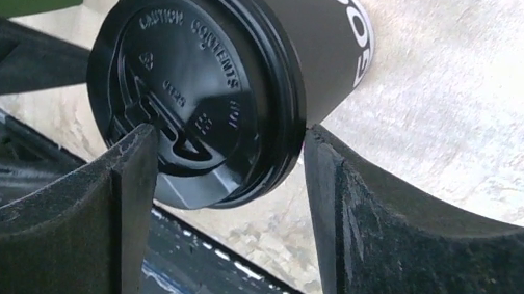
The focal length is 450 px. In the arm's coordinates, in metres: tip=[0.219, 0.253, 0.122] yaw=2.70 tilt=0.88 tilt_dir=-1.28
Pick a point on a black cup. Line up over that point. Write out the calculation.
Black cup: pixel (231, 56)
Going straight down, the gripper lands at: (230, 133)
Error right in the image ~ 0.004 m
Error up in the image ~ 0.027 m
Image right, in the arm's axes = (cos(yaw), sin(yaw)) = (cos(2.70), sin(2.70)) = (-0.904, 0.427)
Image up, in the arm's axes = (-sin(yaw), cos(yaw)) = (-0.427, -0.904)
Move = error right * image right + error up * image up = 0.004 * (-0.904, 0.427) + 0.027 * (-0.427, -0.904) = (-0.015, -0.023) m
Goal = tip + move = (0.219, 0.253) + (-0.015, -0.023) = (0.204, 0.230) m
Length of the move = sqrt((-0.015)**2 + (-0.023)**2) = 0.027 m
Lined up before the move (within 0.02 m)? 0.027 >= 0.02, so no
